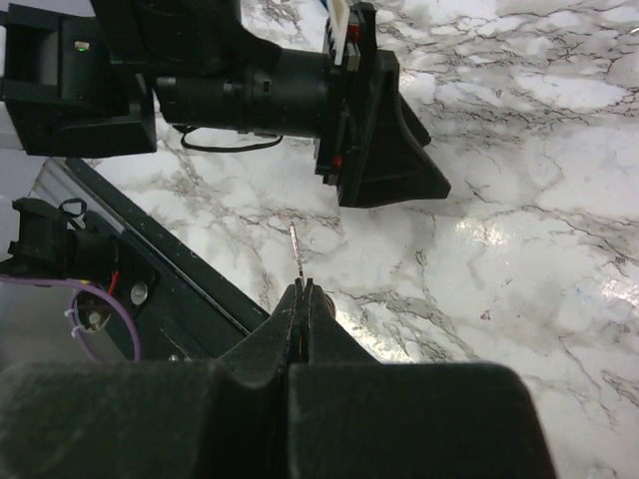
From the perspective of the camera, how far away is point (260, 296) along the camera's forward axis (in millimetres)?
405

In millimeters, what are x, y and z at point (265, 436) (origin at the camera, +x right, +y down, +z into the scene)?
(-8, 28, 55)

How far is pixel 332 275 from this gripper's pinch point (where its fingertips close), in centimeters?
22.1

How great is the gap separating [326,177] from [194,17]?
12.5cm

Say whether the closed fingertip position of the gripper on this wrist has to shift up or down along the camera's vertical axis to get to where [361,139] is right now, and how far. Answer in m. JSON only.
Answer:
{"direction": "up", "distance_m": 0.080}

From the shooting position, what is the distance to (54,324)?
0.579 meters

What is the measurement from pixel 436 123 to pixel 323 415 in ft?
1.153

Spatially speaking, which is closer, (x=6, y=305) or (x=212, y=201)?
(x=212, y=201)

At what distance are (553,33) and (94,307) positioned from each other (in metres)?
0.605

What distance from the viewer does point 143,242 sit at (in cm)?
51.6

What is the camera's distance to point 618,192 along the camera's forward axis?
0.892 feet

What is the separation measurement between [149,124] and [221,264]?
220 millimetres

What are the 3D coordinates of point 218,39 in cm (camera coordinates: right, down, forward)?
(-5.4, -10.5, 20.2)

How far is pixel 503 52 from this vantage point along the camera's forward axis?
0.328 m

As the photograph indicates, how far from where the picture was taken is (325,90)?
0.785 ft

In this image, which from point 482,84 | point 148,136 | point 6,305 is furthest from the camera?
point 6,305

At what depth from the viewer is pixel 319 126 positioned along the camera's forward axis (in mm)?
254

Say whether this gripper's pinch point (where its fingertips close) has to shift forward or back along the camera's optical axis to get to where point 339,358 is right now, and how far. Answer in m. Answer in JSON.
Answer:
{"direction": "back", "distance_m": 0.070}

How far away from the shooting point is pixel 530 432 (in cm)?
3.1

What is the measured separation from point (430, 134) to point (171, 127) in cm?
35.7

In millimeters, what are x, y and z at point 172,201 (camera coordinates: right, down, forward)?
(-192, -52, 500)

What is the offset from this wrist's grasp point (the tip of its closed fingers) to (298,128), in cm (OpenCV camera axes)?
(-1.0, -9.4, 10.8)

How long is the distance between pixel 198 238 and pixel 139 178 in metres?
0.157

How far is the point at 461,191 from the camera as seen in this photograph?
0.325 meters

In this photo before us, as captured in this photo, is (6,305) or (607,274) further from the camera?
(6,305)

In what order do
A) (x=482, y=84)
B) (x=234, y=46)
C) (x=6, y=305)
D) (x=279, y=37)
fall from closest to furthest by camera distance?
(x=234, y=46) < (x=482, y=84) < (x=279, y=37) < (x=6, y=305)
